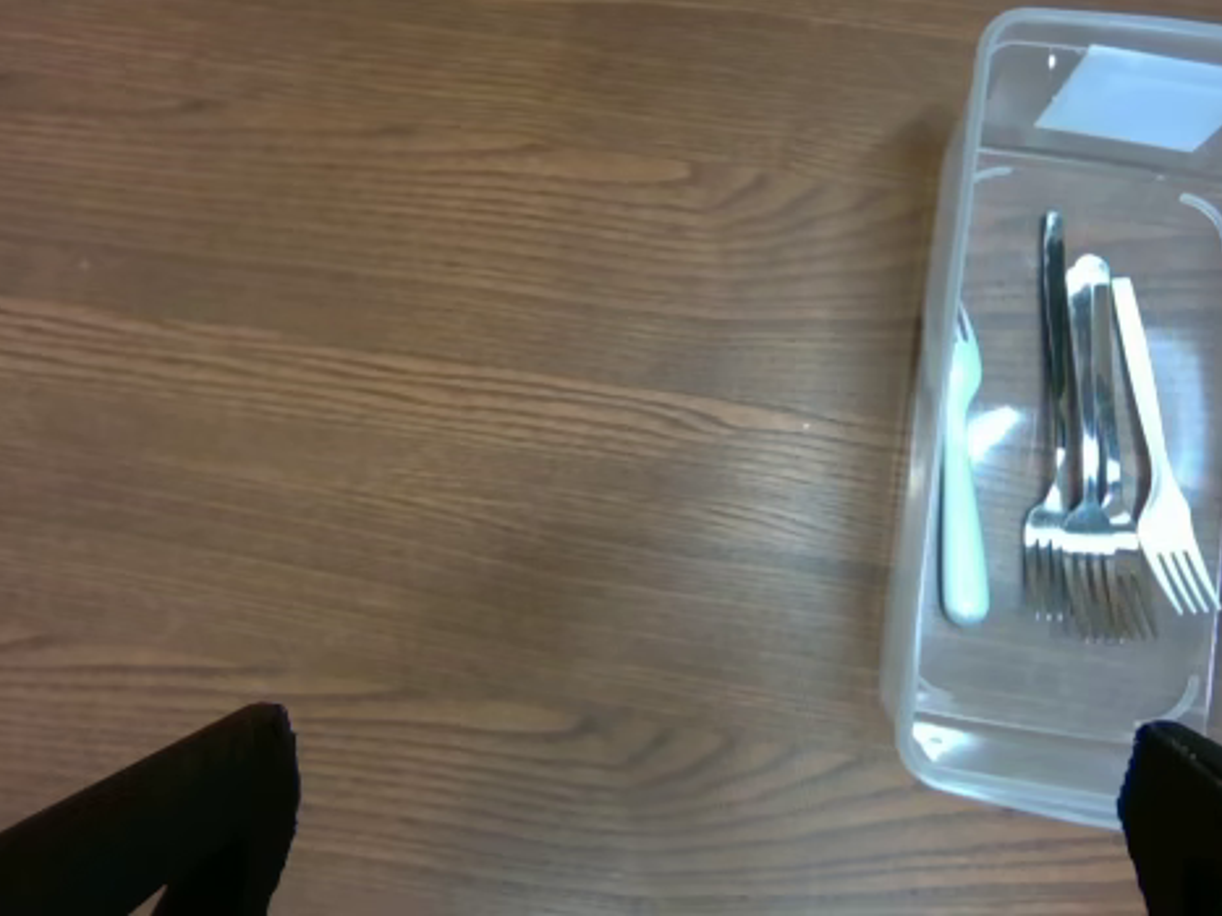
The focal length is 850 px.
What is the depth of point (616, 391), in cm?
42.8
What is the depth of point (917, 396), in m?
0.43
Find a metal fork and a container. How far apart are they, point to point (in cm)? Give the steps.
Metal fork: at (1097, 535), depth ≈ 41.1 cm
Container: at (1220, 145), depth ≈ 41.2 cm
Offset in the image plane ≈ 20.0 cm
Depth offset = 41.2 − 41.1 = 0.1 cm
Distance = √(offset in the image plane² + depth offset²) = √(20.0² + 0.1²) = 20.0 cm
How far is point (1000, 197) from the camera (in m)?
0.44
